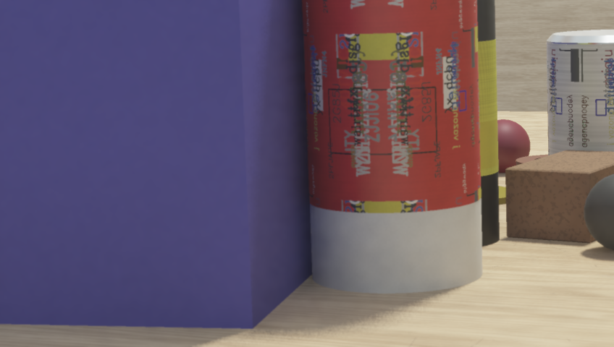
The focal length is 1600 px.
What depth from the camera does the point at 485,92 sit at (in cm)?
88.7

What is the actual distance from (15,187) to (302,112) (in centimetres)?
15.9

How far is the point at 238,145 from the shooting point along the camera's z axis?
2.327 feet

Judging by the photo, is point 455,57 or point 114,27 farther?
point 455,57

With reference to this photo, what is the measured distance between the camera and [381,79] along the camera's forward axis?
769 mm

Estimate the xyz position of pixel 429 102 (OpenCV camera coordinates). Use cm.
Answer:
(5.9, -3.5, 77.3)

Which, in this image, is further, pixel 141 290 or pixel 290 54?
pixel 290 54

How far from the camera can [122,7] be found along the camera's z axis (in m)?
0.712

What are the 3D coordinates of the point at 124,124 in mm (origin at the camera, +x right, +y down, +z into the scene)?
(-82, -22, 720)

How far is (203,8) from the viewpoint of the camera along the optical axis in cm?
70.4

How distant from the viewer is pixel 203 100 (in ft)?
2.329

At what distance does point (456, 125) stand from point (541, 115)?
79.5cm

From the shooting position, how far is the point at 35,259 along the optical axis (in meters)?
0.739

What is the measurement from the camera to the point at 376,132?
2.537ft

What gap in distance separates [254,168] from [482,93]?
206mm

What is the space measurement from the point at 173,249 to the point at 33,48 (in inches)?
4.38

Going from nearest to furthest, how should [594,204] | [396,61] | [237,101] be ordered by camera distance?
[237,101] → [396,61] → [594,204]
